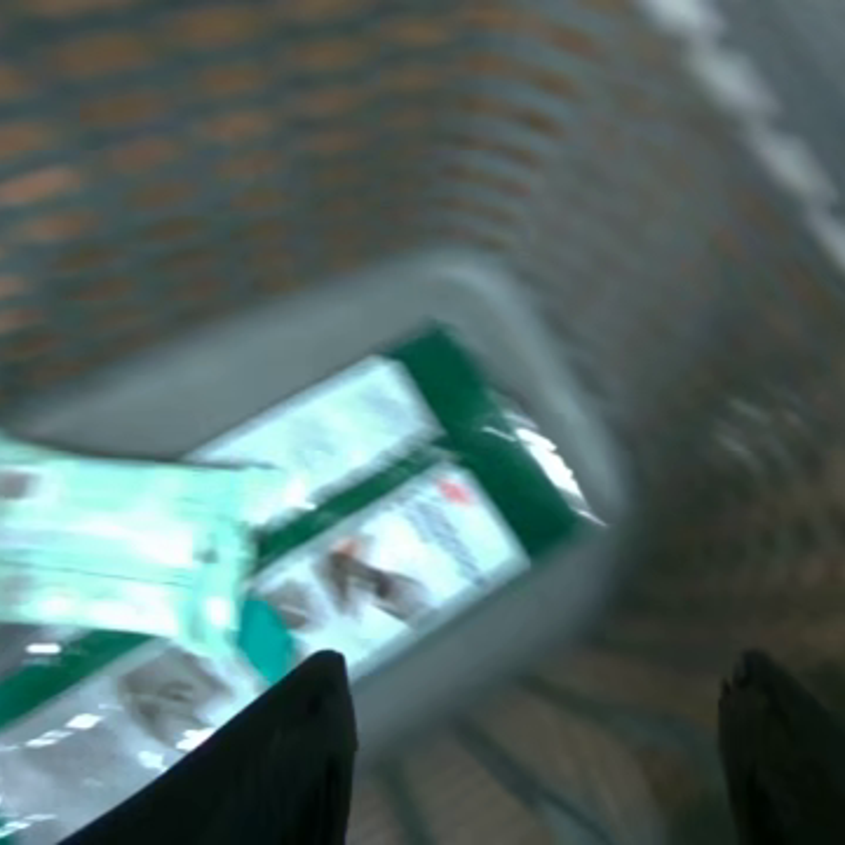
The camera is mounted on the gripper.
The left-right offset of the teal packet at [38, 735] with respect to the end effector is 20.8 centimeters to the left.
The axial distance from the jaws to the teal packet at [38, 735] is 15.5 centimeters.
